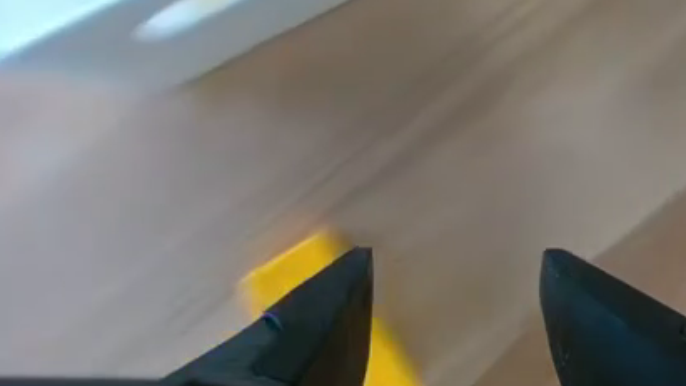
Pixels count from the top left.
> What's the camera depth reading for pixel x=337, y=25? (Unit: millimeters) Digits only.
185
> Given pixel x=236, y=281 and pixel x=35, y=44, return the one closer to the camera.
pixel x=35, y=44
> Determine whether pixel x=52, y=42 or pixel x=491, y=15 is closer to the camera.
pixel x=52, y=42
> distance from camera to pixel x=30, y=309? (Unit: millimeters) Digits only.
200
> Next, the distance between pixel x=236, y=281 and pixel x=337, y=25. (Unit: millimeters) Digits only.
94
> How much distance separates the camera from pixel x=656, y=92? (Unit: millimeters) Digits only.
177
